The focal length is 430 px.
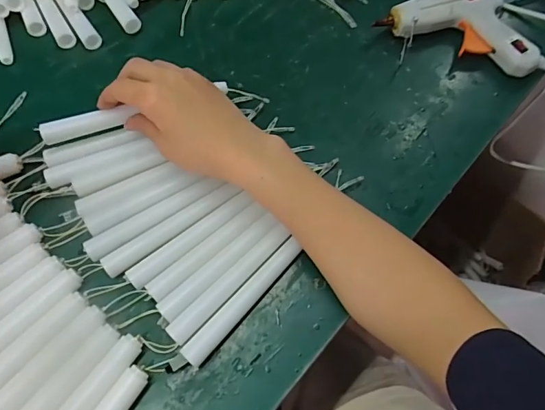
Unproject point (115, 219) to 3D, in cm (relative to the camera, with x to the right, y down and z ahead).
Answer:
(-12.3, 1.1, 33.9)

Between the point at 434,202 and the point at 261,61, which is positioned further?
the point at 261,61

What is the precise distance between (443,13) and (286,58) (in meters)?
0.155

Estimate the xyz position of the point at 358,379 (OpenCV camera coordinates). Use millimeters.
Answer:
(106, 215, 529)

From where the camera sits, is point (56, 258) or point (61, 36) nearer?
point (56, 258)

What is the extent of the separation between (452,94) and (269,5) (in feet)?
0.666

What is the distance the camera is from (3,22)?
0.421 metres

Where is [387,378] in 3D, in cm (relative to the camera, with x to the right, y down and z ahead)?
(14.1, 21.3, 52.6)

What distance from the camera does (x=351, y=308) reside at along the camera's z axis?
0.296 metres

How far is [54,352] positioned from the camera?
0.982ft

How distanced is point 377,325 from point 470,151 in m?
0.175

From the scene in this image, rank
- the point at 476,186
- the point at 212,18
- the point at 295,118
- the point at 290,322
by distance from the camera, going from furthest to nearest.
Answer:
the point at 476,186
the point at 212,18
the point at 295,118
the point at 290,322

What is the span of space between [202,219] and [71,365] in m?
0.133

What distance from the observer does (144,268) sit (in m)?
0.320

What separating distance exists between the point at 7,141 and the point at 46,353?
0.631 feet

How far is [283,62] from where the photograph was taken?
40.8cm

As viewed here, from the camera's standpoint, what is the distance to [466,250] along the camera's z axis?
3.386 ft

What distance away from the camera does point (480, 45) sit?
0.393 meters

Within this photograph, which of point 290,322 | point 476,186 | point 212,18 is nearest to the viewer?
point 290,322

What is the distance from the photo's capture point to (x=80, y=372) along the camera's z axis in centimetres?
29.2

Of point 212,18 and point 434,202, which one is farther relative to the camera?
point 212,18

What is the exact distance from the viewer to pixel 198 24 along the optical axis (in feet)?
1.402

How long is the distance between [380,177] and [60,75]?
0.315m
